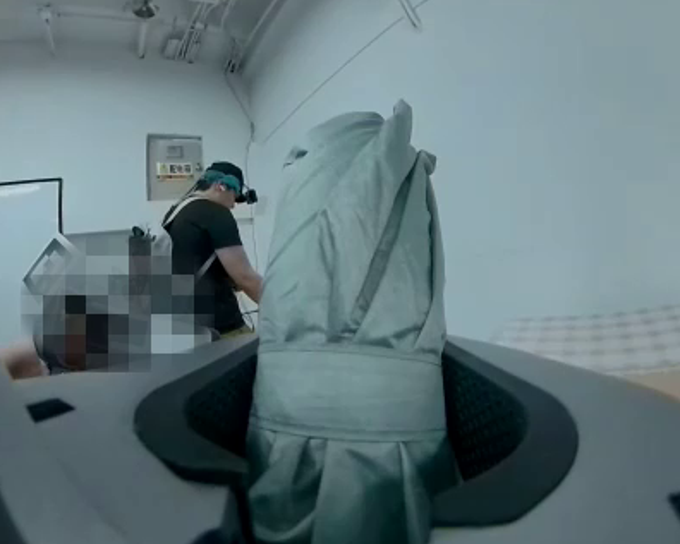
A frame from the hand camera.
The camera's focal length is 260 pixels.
which one is more distant the spot at (514, 60) or the spot at (268, 208) Answer: spot at (268, 208)
Which is further off, the spot at (534, 201) or the spot at (141, 122)? Answer: spot at (141, 122)
Give the depth of the spot at (261, 189) relative to the camera. Use m. Answer: 2.108
distance camera the spot at (505, 30)
Use m. Answer: 0.562
Find the distance between the spot at (505, 30) and the spot at (261, 189). Use m. Answer: 2.017
The spot at (531, 60) to the spot at (534, 201), how far? Use m. Answer: 0.496
Can you estimate how far the spot at (141, 122) is from the spot at (268, 208)? Use m. Answer: 1.268
So how far away from us is the spot at (531, 60) in this picture? Use m. Answer: 0.555
